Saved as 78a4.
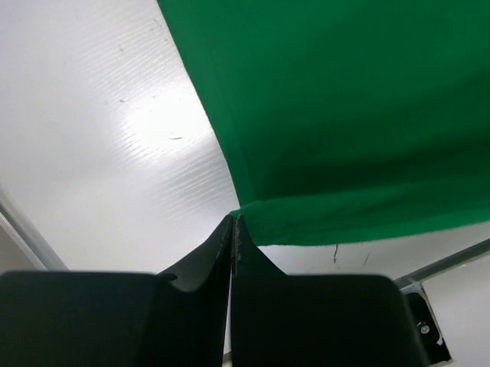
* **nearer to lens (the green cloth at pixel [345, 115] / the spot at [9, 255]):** the green cloth at pixel [345, 115]
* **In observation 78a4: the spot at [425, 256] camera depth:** 32.0cm
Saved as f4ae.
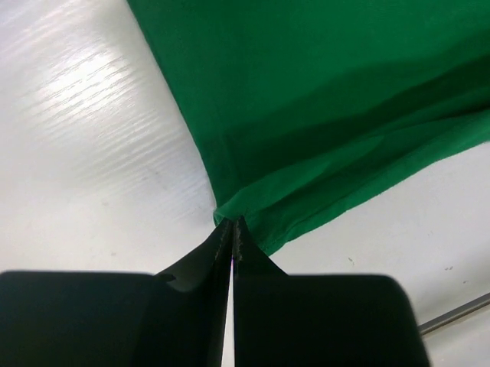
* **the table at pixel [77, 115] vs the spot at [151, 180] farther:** the spot at [151, 180]
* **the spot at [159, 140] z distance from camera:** 17.7cm
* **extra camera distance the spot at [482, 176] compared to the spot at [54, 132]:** 8.1cm
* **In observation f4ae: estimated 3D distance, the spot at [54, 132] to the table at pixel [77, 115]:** 1.7cm
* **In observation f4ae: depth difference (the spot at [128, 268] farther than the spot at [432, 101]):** 3.3cm
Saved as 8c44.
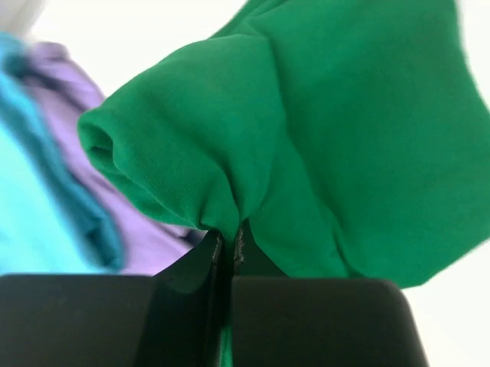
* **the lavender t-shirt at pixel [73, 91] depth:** 25.1cm
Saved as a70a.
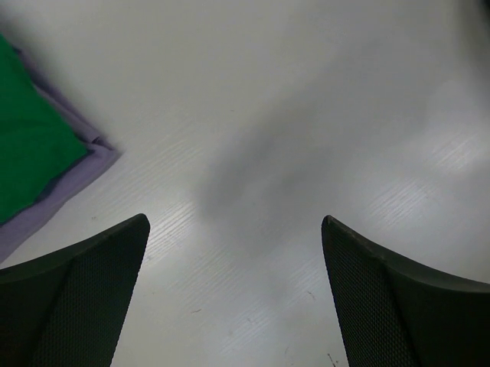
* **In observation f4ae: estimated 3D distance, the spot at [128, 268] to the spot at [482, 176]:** 29.1cm
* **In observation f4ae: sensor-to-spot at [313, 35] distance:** 15.8cm
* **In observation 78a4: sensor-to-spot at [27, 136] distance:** 27.8cm
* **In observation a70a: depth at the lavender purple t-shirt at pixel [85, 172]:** 34.0cm
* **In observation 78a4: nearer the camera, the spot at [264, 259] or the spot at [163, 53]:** the spot at [264, 259]
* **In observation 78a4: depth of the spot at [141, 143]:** 28.1cm
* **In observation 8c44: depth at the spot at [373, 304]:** 3.2cm
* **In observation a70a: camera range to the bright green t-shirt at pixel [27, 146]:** 29.8cm
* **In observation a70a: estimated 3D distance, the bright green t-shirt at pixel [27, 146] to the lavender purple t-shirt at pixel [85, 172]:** 6.1cm
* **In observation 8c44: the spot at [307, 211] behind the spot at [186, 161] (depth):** 6.2cm
